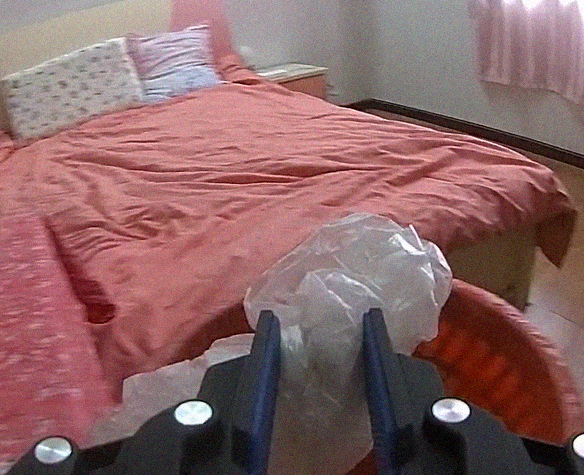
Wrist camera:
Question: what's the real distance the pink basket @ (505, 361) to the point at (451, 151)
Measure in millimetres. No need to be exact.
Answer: about 969 mm

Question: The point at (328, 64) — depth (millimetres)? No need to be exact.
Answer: about 3063 mm

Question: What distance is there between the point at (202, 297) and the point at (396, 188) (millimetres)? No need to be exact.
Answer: about 519 mm

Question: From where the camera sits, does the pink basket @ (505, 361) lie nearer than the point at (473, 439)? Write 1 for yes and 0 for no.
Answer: 0

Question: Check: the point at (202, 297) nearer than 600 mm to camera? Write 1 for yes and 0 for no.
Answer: 0

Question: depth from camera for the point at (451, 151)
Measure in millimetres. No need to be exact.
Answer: about 1174 mm

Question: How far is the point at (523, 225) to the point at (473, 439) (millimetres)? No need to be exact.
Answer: about 1107 mm

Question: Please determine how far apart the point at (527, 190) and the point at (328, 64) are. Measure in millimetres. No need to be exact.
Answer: about 2328 mm

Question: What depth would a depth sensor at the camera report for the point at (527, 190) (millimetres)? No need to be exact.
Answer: about 1028 mm

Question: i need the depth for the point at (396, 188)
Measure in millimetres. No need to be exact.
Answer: about 1037 mm

